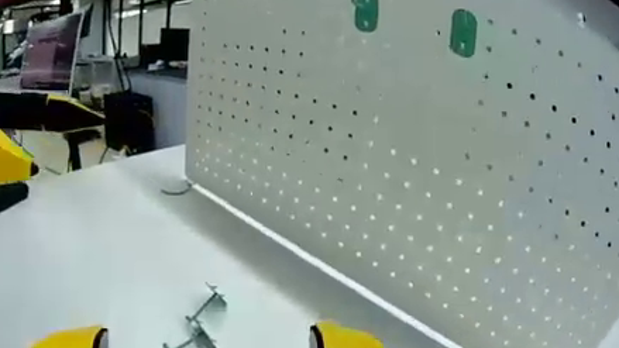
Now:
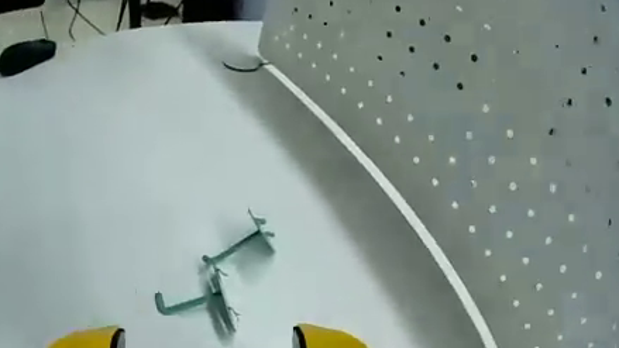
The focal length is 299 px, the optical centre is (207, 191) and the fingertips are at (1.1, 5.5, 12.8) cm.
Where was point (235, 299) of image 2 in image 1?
[211, 336]
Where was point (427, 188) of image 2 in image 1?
[337, 249]
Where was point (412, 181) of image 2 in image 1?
[319, 244]
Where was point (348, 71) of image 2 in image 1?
[252, 178]
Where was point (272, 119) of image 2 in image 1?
[207, 227]
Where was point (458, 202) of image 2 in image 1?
[357, 249]
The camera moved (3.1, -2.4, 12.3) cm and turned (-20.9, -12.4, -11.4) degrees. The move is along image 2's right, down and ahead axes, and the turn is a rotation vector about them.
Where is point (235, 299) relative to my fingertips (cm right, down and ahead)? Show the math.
Match in image 1: (211, 336)
Lens distortion: too large to triangulate
Depth ≈ 17.6 cm
Right of the camera ≈ 1.7 cm
Down from the camera ≈ 6.7 cm
From the fingertips = (right, down, depth) - fingertips = (1.7, 6.7, 17.6) - (1.1, 5.5, 12.8) = (0.6, 1.2, 4.8) cm
Between the fingers? no
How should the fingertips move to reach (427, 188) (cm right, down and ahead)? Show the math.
Match in image 1: (337, 249)
Lens distortion: too large to triangulate
Depth ≈ 20.1 cm
Right of the camera ≈ 18.5 cm
Down from the camera ≈ -0.2 cm
From the fingertips = (right, down, depth) - fingertips = (18.5, -0.2, 20.1) - (1.1, 5.5, 12.8) = (17.4, -5.7, 7.3) cm
Between the fingers? no
